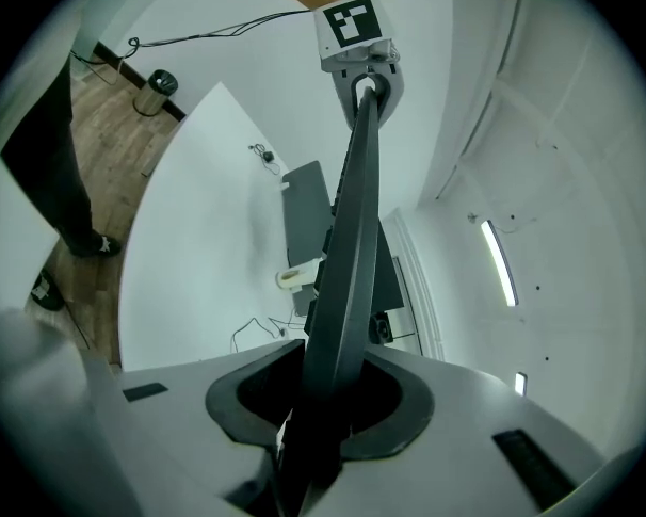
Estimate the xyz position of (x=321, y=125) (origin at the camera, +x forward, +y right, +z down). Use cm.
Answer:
(123.8, -2.2, -122.8)

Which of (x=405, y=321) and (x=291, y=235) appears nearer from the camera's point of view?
(x=291, y=235)

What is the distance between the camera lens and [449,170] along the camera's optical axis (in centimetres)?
229.2

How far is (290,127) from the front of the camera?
118.9cm

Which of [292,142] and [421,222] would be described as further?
[421,222]

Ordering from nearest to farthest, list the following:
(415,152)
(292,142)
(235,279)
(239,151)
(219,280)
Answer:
(219,280) < (235,279) < (239,151) < (292,142) < (415,152)

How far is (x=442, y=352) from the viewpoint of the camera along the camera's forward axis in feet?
8.042

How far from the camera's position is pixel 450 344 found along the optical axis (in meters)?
2.467

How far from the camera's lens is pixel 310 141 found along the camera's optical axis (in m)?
1.382

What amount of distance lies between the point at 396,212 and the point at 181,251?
12.924 feet

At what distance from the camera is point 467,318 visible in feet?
8.019

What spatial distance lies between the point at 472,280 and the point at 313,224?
11.900ft

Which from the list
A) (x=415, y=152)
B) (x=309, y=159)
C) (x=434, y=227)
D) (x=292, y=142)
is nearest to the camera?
(x=292, y=142)

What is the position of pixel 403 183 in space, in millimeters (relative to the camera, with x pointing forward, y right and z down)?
(2478, 1394, -1304)

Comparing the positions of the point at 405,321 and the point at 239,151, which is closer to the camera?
the point at 239,151

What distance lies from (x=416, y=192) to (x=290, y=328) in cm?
338.3

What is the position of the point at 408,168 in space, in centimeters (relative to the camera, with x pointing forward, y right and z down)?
(212.2, 131.9, -139.0)

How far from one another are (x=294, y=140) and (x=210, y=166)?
1.247m

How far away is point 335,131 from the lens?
1.330 meters

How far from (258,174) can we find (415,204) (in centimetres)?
360.1

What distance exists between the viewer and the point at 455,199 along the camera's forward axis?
9.036 ft

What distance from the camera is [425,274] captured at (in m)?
2.986

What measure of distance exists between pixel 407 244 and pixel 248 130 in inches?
136.23
